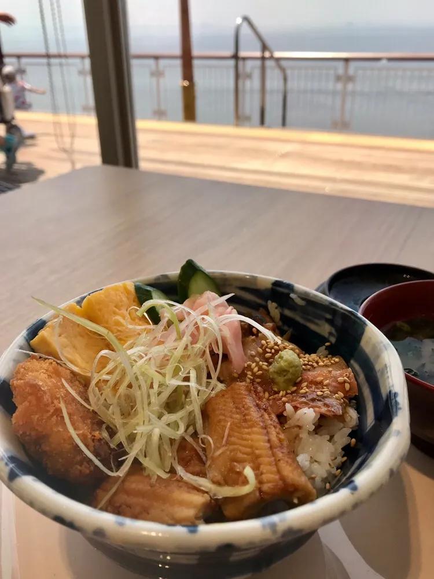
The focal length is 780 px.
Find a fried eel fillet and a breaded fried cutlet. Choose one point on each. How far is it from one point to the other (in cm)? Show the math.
Fried eel fillet: at (252, 449), depth ≈ 30.6 cm
Breaded fried cutlet: at (52, 423), depth ≈ 30.4 cm
Difference across the image ≈ 7.9 cm
Depth difference = 30.6 - 30.4 = 0.2 cm
Total distance = √(difference across the image² + depth difference²) = √(7.9² + 0.2²) = 7.9 cm
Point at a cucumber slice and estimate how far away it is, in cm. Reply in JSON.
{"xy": [194, 281], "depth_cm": 37.2}
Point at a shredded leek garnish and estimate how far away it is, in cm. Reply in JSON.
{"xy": [158, 388], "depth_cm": 33.2}
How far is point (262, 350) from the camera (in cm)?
35.6
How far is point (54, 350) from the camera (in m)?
0.331
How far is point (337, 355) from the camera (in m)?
0.352
